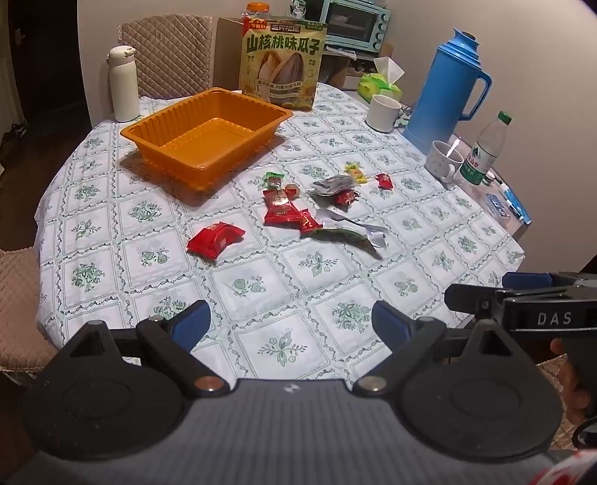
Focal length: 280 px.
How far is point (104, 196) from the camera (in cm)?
38.6
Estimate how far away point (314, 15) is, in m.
1.097
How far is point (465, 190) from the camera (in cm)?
58.0
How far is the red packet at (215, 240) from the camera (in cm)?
36.7
